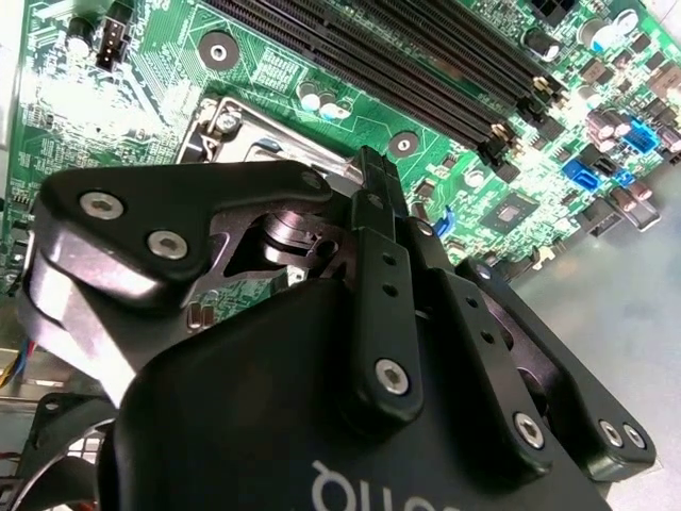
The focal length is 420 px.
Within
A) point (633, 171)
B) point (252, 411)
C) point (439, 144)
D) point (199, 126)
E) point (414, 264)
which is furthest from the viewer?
point (633, 171)

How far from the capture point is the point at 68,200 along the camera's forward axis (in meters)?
0.071

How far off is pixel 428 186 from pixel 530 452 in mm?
130

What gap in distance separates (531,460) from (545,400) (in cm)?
4.3

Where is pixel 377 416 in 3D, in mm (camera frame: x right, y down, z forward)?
(6, 25, 64)

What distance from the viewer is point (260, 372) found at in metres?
0.067

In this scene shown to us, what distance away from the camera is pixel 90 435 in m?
0.170

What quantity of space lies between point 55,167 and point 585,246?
246mm

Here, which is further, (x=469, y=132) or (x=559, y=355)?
(x=469, y=132)

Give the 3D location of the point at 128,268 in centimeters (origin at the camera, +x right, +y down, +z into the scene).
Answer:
(-3.4, 0.2, 6.9)

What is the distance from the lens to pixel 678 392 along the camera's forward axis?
174 millimetres

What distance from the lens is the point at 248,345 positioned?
0.070 m

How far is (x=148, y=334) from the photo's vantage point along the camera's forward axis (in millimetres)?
73

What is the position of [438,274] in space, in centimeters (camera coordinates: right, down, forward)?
(2.6, 0.5, 10.9)

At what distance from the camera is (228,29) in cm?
12.7

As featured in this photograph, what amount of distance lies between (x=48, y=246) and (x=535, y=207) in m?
0.198

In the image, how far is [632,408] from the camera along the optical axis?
0.612ft

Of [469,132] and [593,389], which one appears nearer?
[593,389]

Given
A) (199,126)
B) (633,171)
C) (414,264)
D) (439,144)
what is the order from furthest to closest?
(633,171) → (439,144) → (199,126) → (414,264)

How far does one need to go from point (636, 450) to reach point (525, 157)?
0.125 meters

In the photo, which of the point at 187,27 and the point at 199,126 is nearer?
the point at 187,27

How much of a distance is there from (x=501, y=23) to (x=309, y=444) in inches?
5.54

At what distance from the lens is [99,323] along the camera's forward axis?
2.76 inches
